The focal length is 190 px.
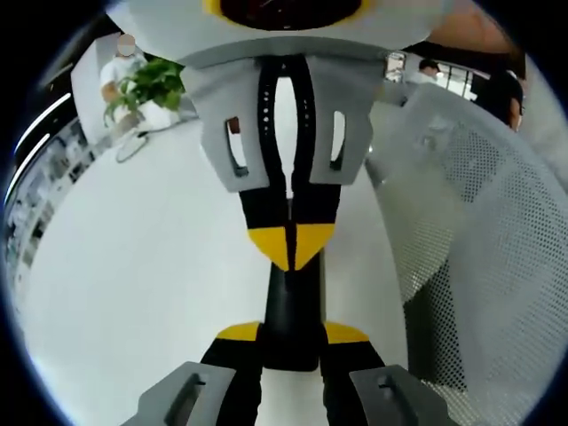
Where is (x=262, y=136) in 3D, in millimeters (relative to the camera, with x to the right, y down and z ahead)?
(-14, -41, 76)

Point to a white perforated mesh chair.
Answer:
[484,231]

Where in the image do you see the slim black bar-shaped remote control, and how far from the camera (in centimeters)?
(290,297), 13.3 centimeters

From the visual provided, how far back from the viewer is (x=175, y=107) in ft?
1.359

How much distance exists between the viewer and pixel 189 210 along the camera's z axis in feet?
0.667

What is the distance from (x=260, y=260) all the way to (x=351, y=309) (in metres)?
0.086

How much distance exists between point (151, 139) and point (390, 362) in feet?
2.380

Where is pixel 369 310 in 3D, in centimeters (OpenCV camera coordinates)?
(5.9, 6.4, 12.9)

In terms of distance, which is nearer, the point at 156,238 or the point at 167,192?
the point at 156,238

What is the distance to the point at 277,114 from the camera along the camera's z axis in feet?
1.331

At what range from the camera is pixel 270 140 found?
0.082 metres

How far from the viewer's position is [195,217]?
0.642ft

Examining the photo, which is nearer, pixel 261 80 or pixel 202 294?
pixel 261 80

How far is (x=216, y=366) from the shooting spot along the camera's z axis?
0.188 feet

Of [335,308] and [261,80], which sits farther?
[335,308]

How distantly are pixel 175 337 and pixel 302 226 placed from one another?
13.8 centimetres

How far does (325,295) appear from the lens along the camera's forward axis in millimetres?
140

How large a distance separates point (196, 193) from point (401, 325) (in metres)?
0.267

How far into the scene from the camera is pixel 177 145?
343mm

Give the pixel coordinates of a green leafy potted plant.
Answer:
(146, 84)
